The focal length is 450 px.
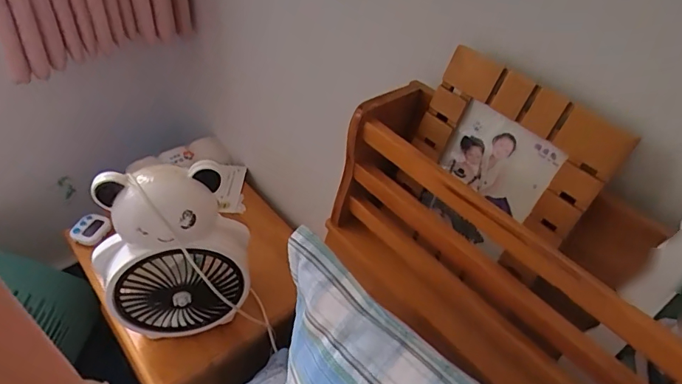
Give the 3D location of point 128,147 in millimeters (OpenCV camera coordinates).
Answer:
(-511, -107, 1090)

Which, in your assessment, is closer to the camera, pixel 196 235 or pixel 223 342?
pixel 196 235

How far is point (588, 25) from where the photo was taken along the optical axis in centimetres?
44.0

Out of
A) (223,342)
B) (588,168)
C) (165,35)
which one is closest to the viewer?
(588,168)

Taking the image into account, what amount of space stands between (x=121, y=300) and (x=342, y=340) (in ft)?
1.376

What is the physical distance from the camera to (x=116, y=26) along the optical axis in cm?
83.8

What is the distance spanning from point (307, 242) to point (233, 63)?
58.0 centimetres

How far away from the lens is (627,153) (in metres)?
0.391

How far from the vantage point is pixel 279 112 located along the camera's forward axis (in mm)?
932

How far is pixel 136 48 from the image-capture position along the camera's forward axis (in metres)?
0.903

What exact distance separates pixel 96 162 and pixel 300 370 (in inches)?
35.89

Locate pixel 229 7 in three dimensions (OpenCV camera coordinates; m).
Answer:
(-0.192, -0.317, 0.782)

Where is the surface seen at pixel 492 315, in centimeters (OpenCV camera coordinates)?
(14.9, 12.2, 44.7)

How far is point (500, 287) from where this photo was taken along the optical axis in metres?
0.425

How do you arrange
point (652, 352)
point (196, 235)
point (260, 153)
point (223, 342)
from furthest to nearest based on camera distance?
point (260, 153) → point (223, 342) → point (196, 235) → point (652, 352)

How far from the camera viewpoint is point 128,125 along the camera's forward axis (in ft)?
3.437

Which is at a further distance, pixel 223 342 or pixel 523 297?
pixel 223 342

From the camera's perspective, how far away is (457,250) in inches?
17.79

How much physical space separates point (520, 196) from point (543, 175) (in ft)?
0.106

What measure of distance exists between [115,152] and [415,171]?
2.951 feet

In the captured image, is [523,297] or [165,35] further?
[165,35]

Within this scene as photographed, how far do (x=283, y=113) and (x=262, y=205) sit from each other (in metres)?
0.212

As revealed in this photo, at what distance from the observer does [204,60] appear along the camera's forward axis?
928mm
